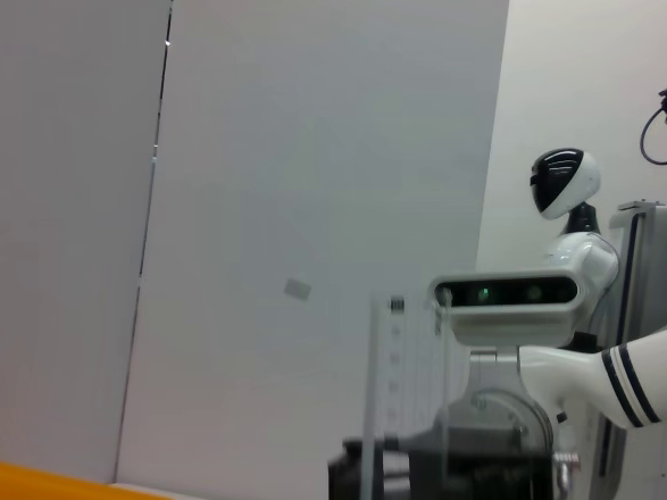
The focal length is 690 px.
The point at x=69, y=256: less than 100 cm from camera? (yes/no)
Yes.

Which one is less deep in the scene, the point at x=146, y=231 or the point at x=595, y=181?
The point at x=146, y=231, it seems.

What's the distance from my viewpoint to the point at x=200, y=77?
It's roughly 83.8 cm from the lens.

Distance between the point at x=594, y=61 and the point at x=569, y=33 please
Straight line: 14.4 cm.

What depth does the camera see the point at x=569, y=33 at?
Estimated at 267.0 cm.

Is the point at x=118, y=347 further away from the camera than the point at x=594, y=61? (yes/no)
No.

